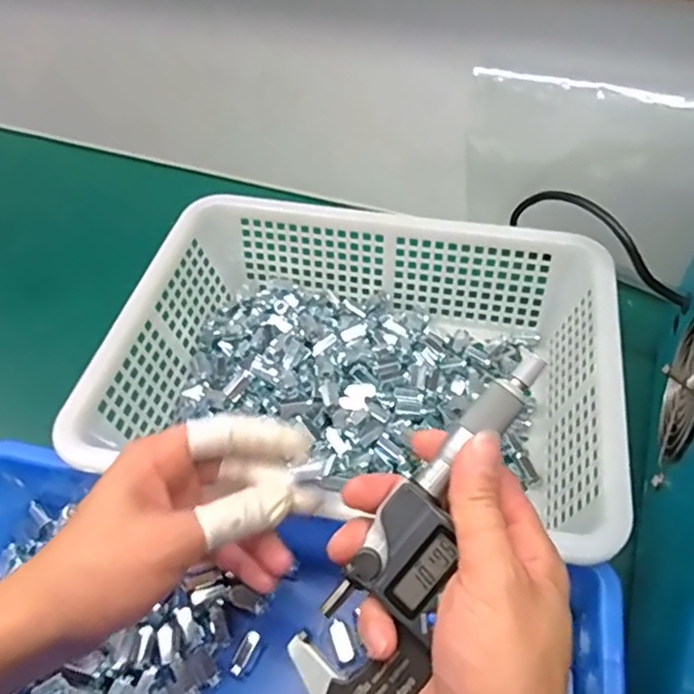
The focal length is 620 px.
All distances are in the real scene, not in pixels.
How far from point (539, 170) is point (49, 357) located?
0.43 m

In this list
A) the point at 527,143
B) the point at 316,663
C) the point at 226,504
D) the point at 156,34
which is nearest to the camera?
the point at 316,663

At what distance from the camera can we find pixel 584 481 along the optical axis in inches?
13.80

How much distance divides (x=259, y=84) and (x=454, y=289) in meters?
0.28

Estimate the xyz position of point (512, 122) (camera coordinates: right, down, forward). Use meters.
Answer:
(0.124, -0.169, 0.446)

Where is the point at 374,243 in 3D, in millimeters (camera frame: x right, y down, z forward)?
(21, -80, 467)

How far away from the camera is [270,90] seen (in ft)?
1.87

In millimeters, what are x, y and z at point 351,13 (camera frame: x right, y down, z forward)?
(4, -256, 457)

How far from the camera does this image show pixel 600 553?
0.988 ft

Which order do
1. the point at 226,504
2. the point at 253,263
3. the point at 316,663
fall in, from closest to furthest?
the point at 316,663 → the point at 226,504 → the point at 253,263

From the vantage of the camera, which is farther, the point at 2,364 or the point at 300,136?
the point at 300,136

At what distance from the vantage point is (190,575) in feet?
1.25

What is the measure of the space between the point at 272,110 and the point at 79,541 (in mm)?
450

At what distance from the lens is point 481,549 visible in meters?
0.23

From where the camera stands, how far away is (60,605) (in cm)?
25.5

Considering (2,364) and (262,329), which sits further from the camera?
(2,364)

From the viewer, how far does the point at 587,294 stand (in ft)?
1.37

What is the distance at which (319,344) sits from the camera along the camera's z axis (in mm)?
444

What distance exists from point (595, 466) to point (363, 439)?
14.2 cm

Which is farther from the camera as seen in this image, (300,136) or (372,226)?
(300,136)

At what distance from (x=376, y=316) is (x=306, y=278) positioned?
0.07 m

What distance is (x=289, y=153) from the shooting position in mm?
637

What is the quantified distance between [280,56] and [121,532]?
1.387 feet
